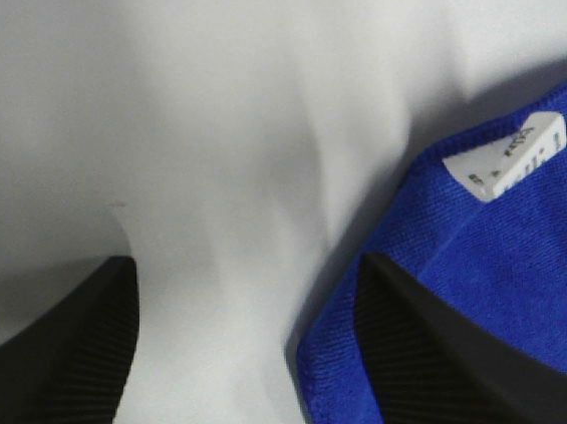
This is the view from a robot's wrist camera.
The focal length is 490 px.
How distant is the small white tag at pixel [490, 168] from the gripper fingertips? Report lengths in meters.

Approx. 0.071m

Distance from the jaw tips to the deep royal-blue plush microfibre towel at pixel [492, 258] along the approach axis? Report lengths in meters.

Approx. 0.050m

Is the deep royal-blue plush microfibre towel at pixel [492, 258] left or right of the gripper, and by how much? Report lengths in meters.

Right: 0.088m

